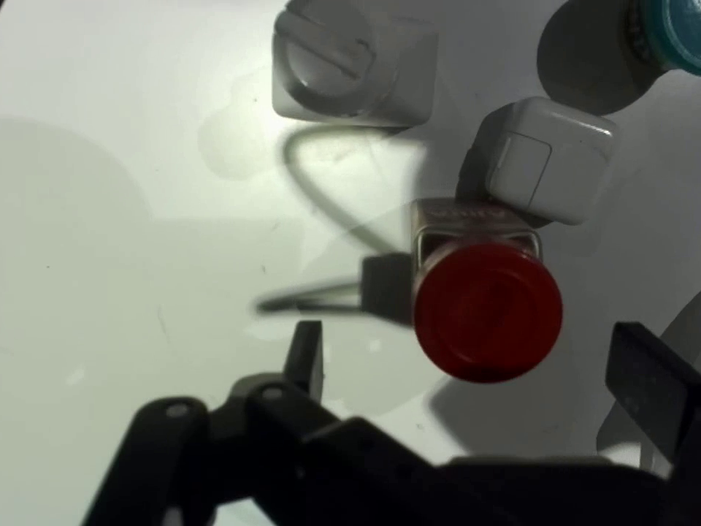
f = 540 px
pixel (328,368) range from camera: 28.3 centimetres
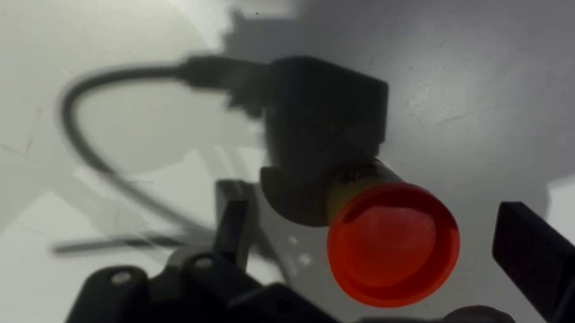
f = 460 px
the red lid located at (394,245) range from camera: 18.1 centimetres
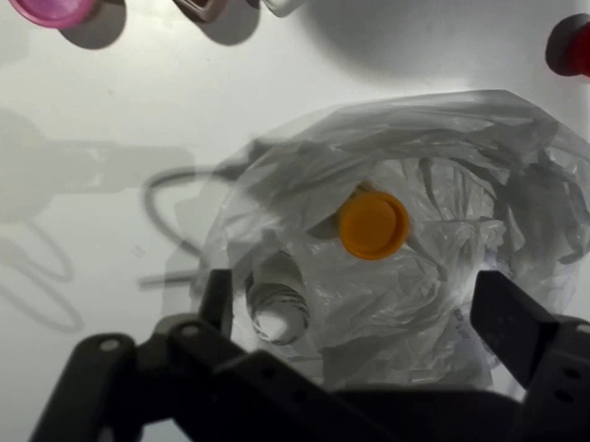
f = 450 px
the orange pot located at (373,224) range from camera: 32.9 centimetres
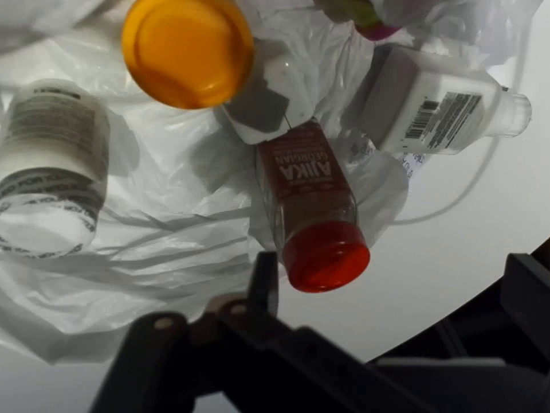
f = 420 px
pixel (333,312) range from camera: 48.0 centimetres
